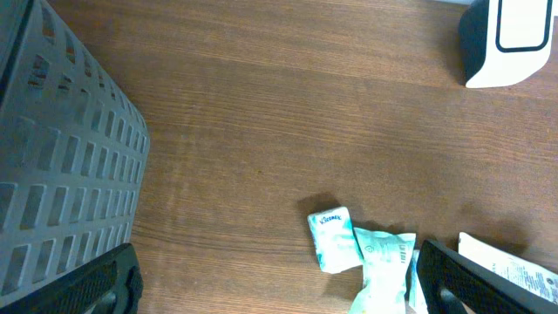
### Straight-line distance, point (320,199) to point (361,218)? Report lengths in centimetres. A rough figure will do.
Around 6cm.

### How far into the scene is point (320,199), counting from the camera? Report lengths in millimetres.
Roughly 395mm.

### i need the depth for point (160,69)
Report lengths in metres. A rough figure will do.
It's about 0.42m away.

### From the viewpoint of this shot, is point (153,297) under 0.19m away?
No.

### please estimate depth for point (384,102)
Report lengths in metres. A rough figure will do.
I'd say 0.42m.

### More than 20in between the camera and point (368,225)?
No.

